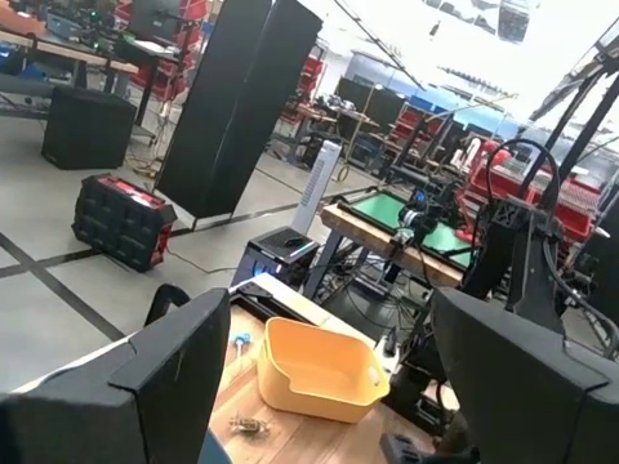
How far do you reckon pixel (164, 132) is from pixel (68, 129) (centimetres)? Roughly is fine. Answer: 163 centimetres
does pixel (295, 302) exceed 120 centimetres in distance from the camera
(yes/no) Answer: no
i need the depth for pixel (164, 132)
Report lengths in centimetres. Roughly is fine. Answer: 469 centimetres
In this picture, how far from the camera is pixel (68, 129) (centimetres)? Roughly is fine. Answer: 311 centimetres
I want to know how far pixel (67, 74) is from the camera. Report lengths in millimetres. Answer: 3552 millimetres
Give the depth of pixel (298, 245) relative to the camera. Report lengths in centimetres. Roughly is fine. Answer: 223 centimetres
